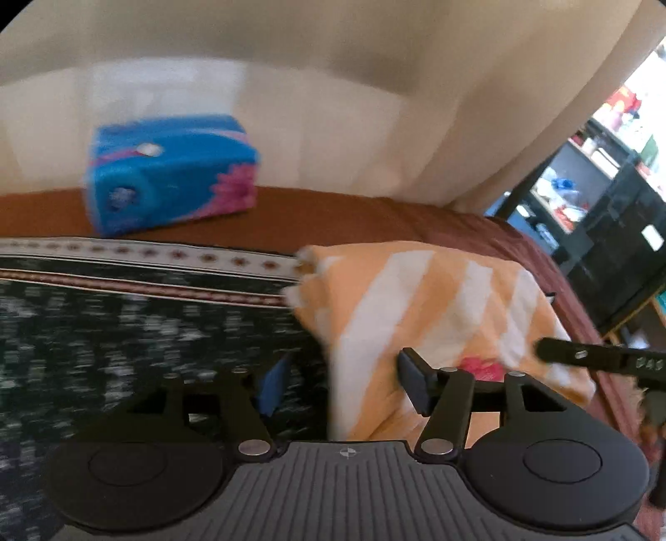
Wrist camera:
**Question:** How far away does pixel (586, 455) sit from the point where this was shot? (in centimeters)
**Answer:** 4.3 centimeters

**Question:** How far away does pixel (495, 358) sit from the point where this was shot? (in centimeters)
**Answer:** 18.0 centimeters

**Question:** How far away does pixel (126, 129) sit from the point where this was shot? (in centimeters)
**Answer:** 18.0 centimeters

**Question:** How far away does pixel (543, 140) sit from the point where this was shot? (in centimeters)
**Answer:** 29.3 centimeters

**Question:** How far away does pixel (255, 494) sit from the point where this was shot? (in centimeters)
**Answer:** 4.5 centimeters

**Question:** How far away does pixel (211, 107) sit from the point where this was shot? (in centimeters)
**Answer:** 22.0 centimeters

